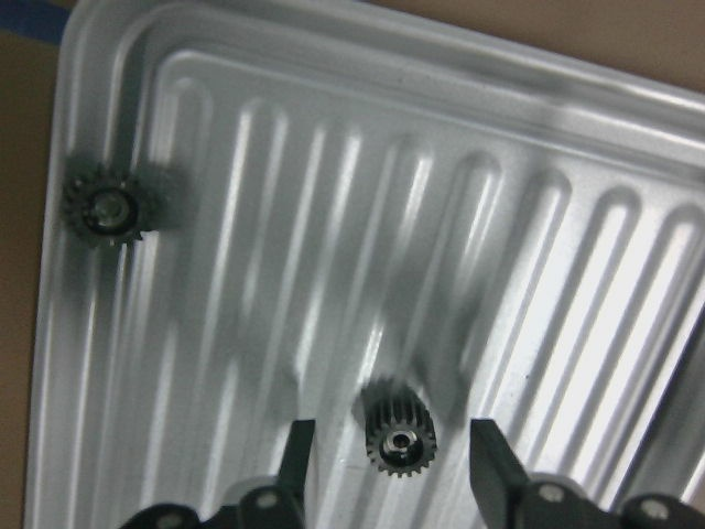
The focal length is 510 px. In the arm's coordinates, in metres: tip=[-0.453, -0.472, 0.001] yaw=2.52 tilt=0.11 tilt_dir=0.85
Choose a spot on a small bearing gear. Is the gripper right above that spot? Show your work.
Small bearing gear: pixel (396, 438)
Going straight down, the gripper lands at: (392, 449)
Error right in the image ≈ 0.001 m
Error up in the image ≈ 0.006 m
Image right, in the arm's axes = (cos(yaw), sin(yaw)) = (cos(2.52), sin(2.52)) = (-0.813, 0.582)
Image up, in the arm's axes = (-sin(yaw), cos(yaw)) = (-0.582, -0.813)
Move = error right × image right + error up × image up = 0.001 × (-0.813, 0.582) + 0.006 × (-0.582, -0.813) = (-0.004, -0.004) m
Goal = tip + move = (-0.453, -0.472) + (-0.004, -0.004) = (-0.457, -0.476) m
Distance to move = √((-0.004)² + (-0.004)²) = 0.006 m
Lined up (within 0.02 m)? 0.006 < 0.02, so yes
